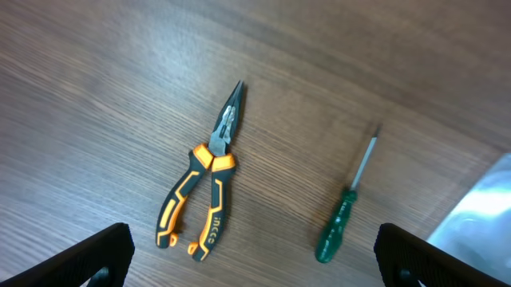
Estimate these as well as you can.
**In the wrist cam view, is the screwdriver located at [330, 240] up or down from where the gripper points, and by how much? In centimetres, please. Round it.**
11 centimetres down in the tool frame.

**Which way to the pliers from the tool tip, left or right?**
left

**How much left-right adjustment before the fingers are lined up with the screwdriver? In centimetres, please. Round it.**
Approximately 7 centimetres to the right.

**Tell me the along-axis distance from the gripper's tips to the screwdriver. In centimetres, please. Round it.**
Roughly 10 centimetres.

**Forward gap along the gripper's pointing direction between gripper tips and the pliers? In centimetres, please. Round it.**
12 centimetres.

